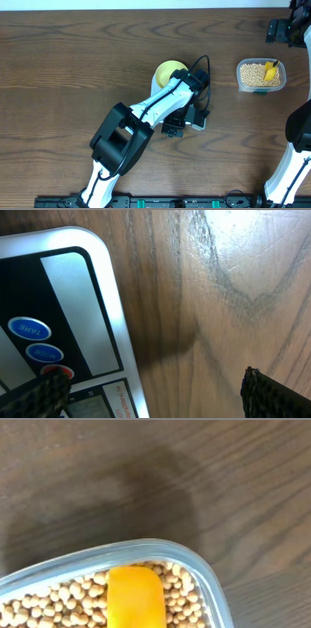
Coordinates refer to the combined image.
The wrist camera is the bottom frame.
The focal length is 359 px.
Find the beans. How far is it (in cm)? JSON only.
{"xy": [55, 626], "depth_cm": 21.0}
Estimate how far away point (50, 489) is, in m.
0.264
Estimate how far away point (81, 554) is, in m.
0.204
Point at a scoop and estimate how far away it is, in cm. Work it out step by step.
Position in the image: (136, 616)
Opposite edges: (106, 621), (166, 619)
Apparent size = sqrt((166 - 106)^2 + (621 - 619)^2) = 60 px
Actual size ≈ 3.2 cm
Distance from the camera = focal length * actual size / apparent size = 359 * 3.2 / 60 = 19.1 cm
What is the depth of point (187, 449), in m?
0.272
